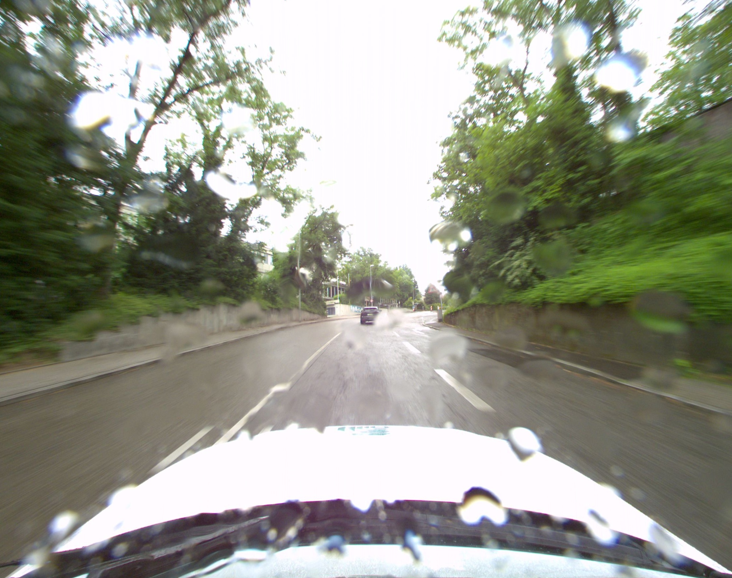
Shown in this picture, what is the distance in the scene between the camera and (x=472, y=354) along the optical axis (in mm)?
10008

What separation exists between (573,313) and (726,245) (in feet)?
11.2

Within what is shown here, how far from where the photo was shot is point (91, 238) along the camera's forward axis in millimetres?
10275

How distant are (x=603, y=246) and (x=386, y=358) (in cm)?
843

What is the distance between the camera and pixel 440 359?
916 centimetres

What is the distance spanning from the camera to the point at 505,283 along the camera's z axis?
41.9 ft

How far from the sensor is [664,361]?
6.71 metres

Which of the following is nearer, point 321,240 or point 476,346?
point 476,346

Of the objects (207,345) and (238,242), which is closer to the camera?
(207,345)

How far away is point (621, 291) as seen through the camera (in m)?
7.58

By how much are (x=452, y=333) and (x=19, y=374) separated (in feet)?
54.9

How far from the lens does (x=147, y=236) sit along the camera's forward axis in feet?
48.6

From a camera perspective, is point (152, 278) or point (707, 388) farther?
point (152, 278)

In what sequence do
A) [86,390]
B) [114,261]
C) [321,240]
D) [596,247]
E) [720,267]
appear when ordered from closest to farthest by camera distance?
1. [86,390]
2. [720,267]
3. [114,261]
4. [596,247]
5. [321,240]

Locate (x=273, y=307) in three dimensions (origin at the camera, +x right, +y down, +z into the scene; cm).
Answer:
(-801, 158, 2755)

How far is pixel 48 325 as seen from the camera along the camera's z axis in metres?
8.77

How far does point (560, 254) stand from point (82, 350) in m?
14.9

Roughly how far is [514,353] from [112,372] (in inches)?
440

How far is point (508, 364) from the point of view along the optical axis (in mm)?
8328

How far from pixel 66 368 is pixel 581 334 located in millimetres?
13658

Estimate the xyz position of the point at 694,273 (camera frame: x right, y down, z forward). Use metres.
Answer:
(6.57, -0.29, 6.63)

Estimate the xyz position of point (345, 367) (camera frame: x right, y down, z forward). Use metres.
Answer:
(-0.55, 2.00, 8.18)

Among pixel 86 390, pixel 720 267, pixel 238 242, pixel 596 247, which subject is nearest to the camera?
pixel 86 390
